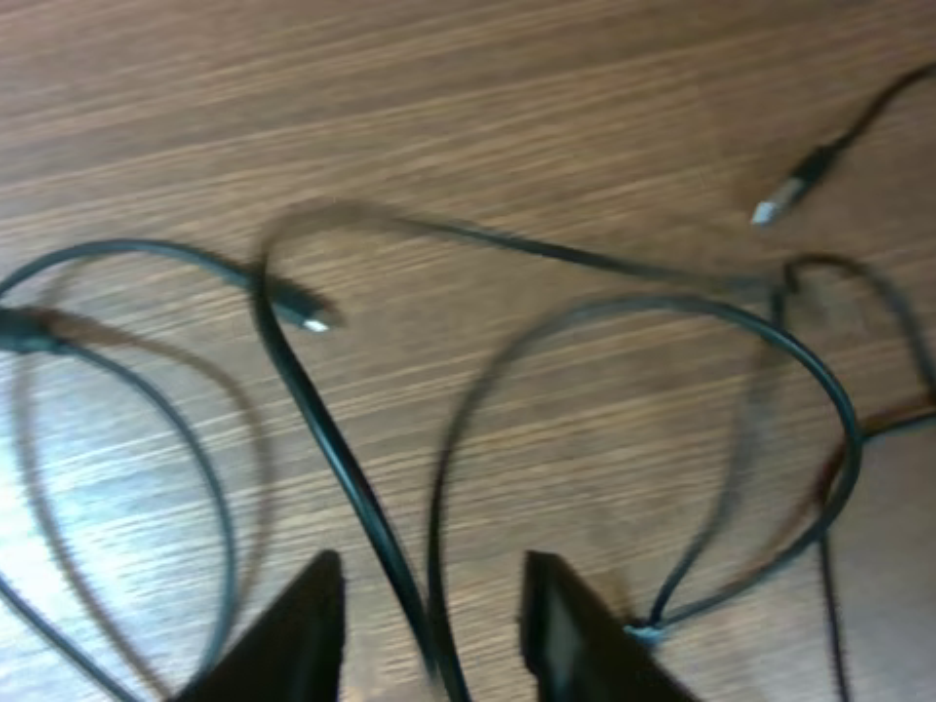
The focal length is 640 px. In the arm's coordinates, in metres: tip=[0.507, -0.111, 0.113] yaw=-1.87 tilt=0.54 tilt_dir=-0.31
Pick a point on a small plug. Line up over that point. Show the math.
Small plug: at (810, 168)
Where the gripper would land: (441, 490)
Gap right in the picture ≈ 0.127 m
Gap up in the picture ≈ 0.111 m
Picture right, in the arm's axes = (cos(yaw), sin(yaw)) = (cos(-1.87), sin(-1.87)) = (-0.295, -0.956)
Picture up, in the arm's axes = (-sin(yaw), cos(yaw)) = (0.956, -0.295)
Move = gap right · picture right + gap up · picture up = 0.127 · (-0.295, -0.956) + 0.111 · (0.956, -0.295) = (0.069, -0.154) m
Goal = tip + move = (0.507, -0.111) + (0.069, -0.154) = (0.576, -0.265) m
Length of the move = √(0.069² + (-0.154)²) = 0.169 m
Lined up before the move (within 0.02 m)? 0.169 ≥ 0.02, so no
